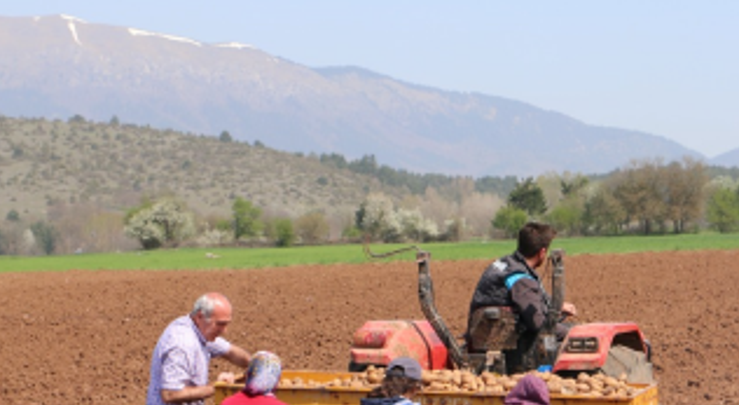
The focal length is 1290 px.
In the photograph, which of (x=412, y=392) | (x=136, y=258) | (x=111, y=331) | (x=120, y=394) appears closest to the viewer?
(x=412, y=392)

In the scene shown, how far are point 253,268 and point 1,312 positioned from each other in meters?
17.1

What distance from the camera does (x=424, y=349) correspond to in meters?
8.46

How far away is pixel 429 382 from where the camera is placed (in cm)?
726

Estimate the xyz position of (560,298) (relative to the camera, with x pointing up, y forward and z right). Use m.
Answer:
(-0.58, 7.78, 1.16)

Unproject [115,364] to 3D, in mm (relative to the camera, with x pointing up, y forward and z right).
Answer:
(-2039, 16613, -3172)

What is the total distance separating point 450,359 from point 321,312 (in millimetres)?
14006

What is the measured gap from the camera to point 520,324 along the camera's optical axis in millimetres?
7860

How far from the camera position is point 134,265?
47.3 meters

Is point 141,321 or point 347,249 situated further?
point 347,249

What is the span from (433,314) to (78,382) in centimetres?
807

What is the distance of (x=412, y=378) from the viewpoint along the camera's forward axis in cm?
659

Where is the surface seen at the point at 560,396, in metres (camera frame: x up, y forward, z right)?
(-1.04, 6.80, 1.02)

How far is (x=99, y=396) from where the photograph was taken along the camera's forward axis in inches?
551

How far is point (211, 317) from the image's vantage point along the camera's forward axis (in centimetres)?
726

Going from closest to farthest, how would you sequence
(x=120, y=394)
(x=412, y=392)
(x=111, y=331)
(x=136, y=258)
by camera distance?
(x=412, y=392) < (x=120, y=394) < (x=111, y=331) < (x=136, y=258)

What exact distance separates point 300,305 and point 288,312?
1455 millimetres

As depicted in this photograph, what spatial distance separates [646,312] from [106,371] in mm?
9139

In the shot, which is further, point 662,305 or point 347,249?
point 347,249

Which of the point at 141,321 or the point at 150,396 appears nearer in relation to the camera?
the point at 150,396

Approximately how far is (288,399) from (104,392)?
7426mm

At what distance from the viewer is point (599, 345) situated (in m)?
7.94

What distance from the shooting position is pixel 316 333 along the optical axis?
19178 mm
